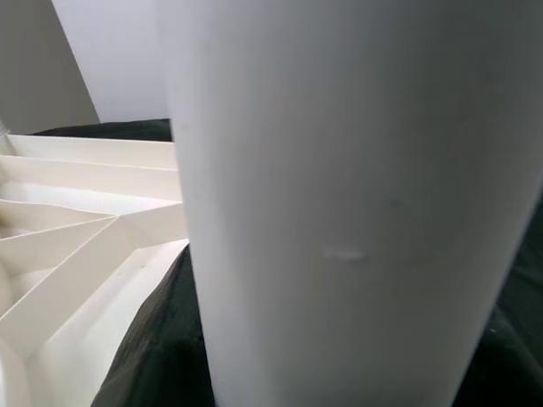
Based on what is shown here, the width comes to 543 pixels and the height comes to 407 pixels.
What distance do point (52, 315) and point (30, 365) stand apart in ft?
0.11

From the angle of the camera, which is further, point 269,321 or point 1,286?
point 1,286

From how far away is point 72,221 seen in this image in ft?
1.10

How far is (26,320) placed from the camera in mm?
235

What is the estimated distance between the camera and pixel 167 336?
0.205 feet

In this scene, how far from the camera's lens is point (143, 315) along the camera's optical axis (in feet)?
0.22

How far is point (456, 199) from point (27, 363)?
26.2cm

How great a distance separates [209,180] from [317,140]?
0.061 feet

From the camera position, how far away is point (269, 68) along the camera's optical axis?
0.04 m

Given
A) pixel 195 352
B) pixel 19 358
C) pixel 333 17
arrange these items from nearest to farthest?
pixel 333 17, pixel 195 352, pixel 19 358

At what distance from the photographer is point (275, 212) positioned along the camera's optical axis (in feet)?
0.17

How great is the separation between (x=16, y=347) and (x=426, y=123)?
0.896 feet

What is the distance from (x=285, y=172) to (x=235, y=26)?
0.02 metres

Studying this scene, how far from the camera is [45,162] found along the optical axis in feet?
1.39

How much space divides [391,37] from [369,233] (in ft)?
0.08

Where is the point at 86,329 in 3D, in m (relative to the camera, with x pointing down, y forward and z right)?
(0.082, 0.237, -0.120)

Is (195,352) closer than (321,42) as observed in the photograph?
No

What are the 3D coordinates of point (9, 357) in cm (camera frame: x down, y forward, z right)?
(9.2, 22.0, -15.7)

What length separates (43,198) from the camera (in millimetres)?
389

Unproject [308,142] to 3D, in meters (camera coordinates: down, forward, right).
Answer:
(-0.008, 0.046, 0.005)

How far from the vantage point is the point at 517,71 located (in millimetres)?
44

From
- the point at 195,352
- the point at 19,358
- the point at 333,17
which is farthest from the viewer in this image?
the point at 19,358

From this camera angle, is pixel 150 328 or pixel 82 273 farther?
pixel 82 273
